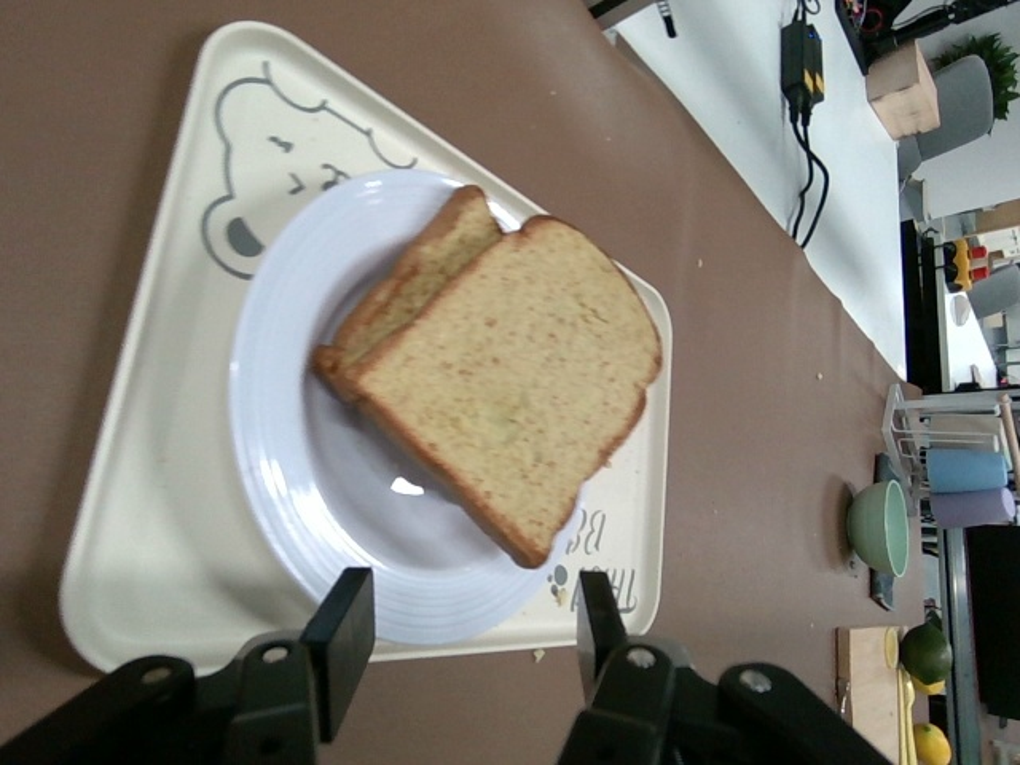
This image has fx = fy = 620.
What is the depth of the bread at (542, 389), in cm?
28.6
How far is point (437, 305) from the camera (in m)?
0.27
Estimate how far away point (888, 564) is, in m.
0.83
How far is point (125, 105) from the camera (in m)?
0.23
